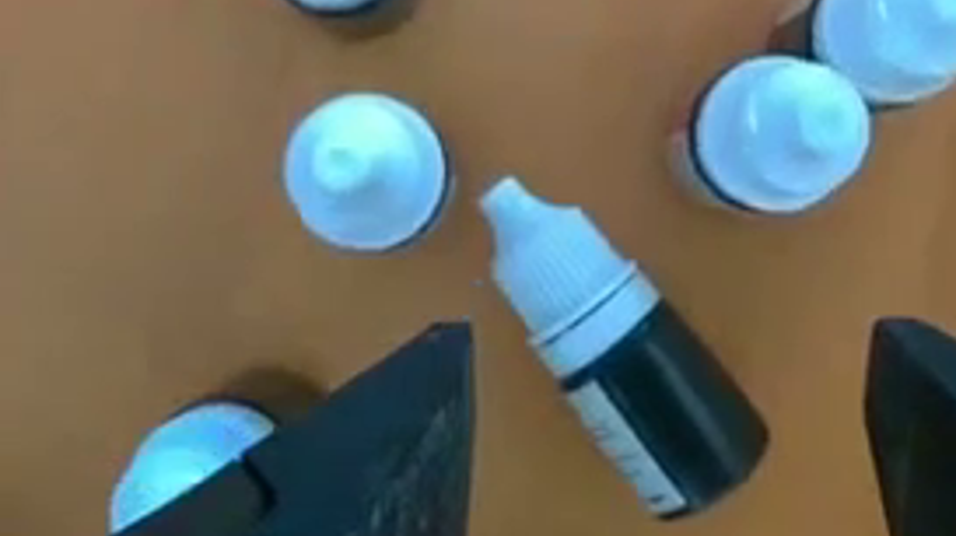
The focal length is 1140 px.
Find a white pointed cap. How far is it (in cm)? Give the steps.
Location: (365, 159)
Opposite edges: (330, 101), (401, 242)
Apparent span = √((401 - 330)² + (242 - 101)²) = 158 px
Real span ≈ 1.7 cm
Distance = focal length · real span / apparent span = 1140 · 1.7 / 158 = 12.3 cm
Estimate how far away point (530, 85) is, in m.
0.162
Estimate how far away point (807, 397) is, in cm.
16.1
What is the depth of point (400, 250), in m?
0.160
